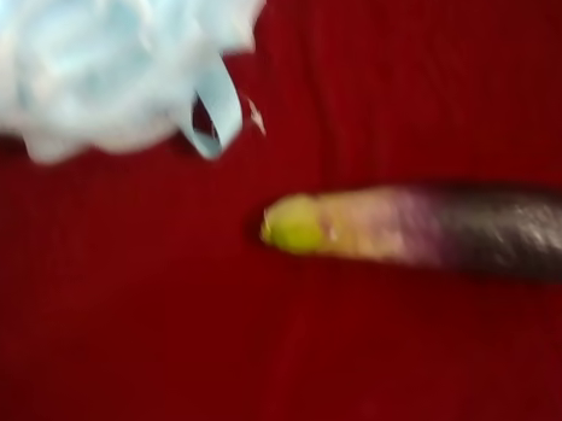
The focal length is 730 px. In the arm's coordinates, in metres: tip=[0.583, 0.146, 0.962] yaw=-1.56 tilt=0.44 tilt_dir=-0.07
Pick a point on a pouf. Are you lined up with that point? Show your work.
Pouf: pixel (51, 19)
Where the gripper would land: (235, 263)
Gap right in the image ≈ -0.061 m
Gap up in the image ≈ 0.090 m
Image right, in the arm's axes = (cos(yaw), sin(yaw)) = (cos(-1.56), sin(-1.56)) = (0.011, -1.000)
Image up, in the arm's axes = (-sin(yaw), cos(yaw)) = (1.000, 0.011)
Move = gap right × image right + gap up × image up = -0.061 × (0.011, -1.000) + 0.090 × (1.000, 0.011) = (0.089, 0.062) m
Target = tip + move = (0.583, 0.146) + (0.089, 0.062) = (0.672, 0.208) m
Distance to move = √(0.089² + 0.062²) = 0.108 m
Lined up (within 0.02 m)? 0.108 ≥ 0.02, so no
